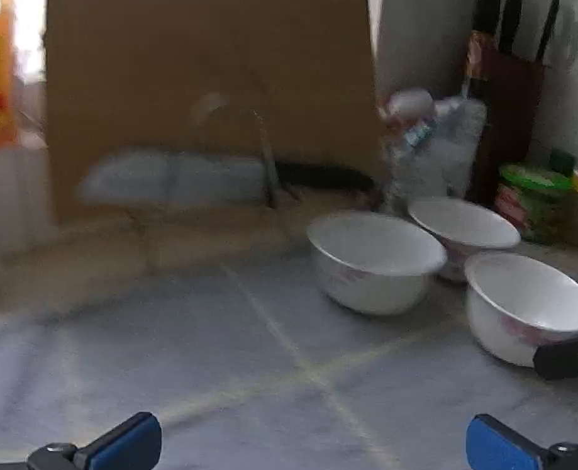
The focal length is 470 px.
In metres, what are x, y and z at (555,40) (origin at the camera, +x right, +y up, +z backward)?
(0.392, 0.312, -0.583)

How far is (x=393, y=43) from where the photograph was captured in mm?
589

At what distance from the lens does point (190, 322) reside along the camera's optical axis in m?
0.348

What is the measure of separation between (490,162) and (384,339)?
39.0 centimetres

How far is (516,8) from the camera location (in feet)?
1.948

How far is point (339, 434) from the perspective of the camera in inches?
10.18

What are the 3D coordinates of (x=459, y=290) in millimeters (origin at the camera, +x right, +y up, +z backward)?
(163, -50, -423)

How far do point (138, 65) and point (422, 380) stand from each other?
1.146 feet

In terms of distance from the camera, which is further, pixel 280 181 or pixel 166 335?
pixel 280 181

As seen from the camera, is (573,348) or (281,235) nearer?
(573,348)

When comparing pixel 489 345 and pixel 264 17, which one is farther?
pixel 264 17

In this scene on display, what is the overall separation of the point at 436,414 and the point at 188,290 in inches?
8.80

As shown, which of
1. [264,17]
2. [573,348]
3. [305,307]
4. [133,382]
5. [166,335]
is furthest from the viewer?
[264,17]

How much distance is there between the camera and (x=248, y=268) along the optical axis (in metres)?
0.427

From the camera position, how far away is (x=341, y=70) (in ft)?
1.612

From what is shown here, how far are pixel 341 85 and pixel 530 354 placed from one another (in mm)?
339

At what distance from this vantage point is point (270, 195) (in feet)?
1.477

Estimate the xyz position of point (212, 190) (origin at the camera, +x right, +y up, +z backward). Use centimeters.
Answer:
(-7.0, 4.1, -42.5)

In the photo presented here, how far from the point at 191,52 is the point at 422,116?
32.2cm

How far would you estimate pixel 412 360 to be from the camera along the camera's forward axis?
326mm

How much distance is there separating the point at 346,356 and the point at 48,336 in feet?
0.743

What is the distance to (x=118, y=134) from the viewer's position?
380mm

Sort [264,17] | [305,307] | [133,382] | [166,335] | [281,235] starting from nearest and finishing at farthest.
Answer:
[133,382] < [166,335] < [305,307] < [264,17] < [281,235]
